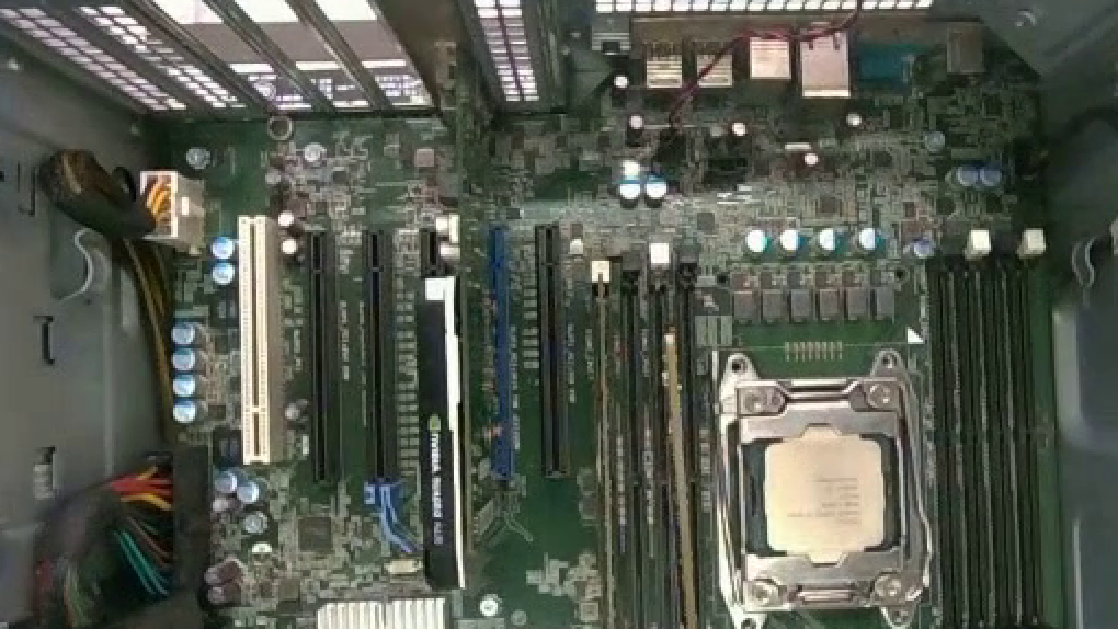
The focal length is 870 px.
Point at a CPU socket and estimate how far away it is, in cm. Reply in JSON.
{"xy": [818, 496], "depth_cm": 31.1}
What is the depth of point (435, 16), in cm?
23.2
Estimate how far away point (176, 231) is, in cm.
28.9
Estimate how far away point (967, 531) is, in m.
0.32
